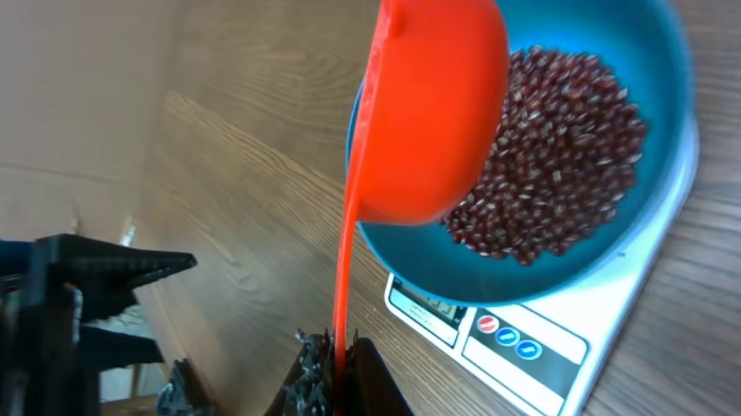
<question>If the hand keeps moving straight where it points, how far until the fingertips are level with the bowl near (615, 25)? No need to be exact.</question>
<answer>Approximately 13 centimetres</answer>
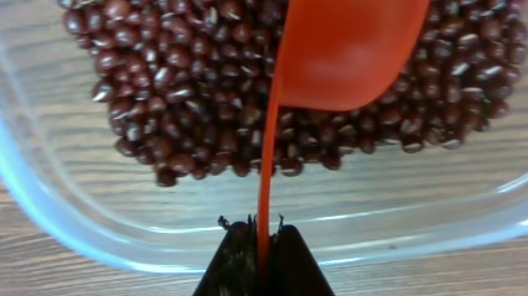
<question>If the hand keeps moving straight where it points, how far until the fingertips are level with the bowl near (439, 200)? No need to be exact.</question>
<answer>Approximately 9 centimetres</answer>
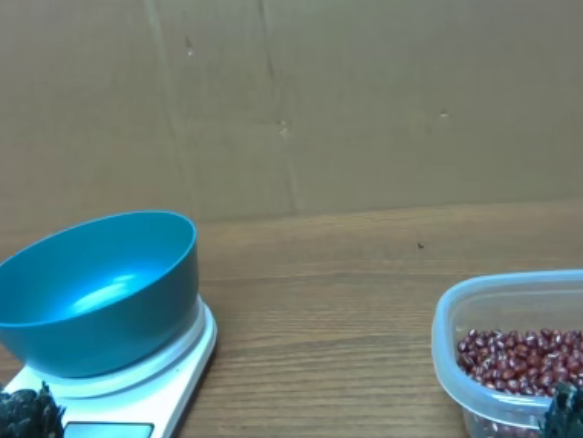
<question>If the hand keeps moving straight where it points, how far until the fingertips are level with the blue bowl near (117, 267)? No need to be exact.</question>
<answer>Approximately 33 centimetres</answer>
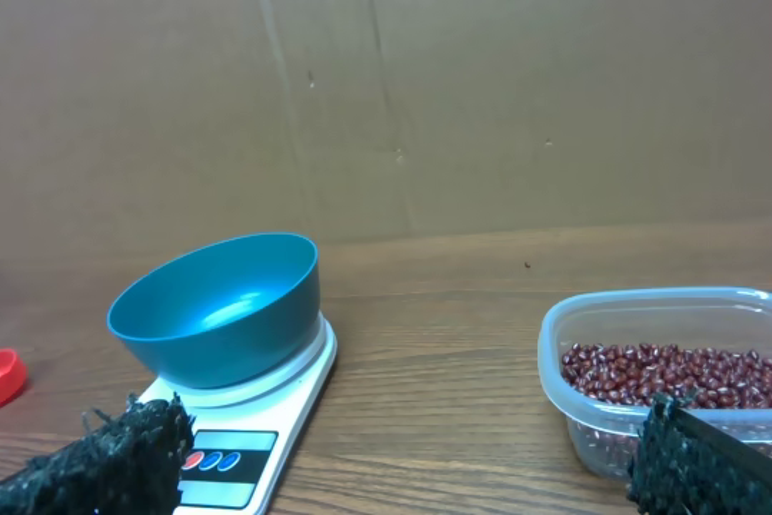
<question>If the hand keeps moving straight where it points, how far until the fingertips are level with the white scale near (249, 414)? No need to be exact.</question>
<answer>Approximately 19 centimetres</answer>
